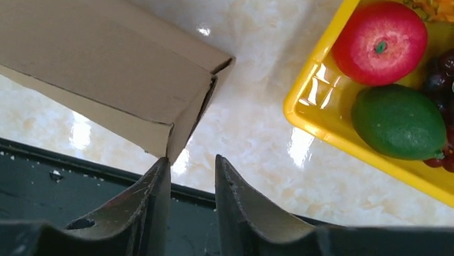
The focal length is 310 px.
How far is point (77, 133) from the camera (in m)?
0.41
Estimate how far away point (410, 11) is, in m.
0.26
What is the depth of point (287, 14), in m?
0.33
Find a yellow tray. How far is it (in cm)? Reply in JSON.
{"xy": [308, 105], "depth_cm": 34.1}
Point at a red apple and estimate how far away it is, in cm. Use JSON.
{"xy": [380, 43], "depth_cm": 26.0}
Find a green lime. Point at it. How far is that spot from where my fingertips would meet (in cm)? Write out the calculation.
Where the fingertips would meet: pixel (193, 162), depth ≈ 14.9 cm
Green lime: pixel (399, 121), depth ≈ 27.5 cm
Ahead = object depth - fingertip depth = 27.5 - 14.9 = 12.6 cm
Right of the fingertips ≈ 18.1 cm
Down from the fingertips ≈ -1.9 cm
Total distance = √(ahead² + right² + down²) = √(12.6² + 18.1² + (-1.9)²) = 22.1 cm
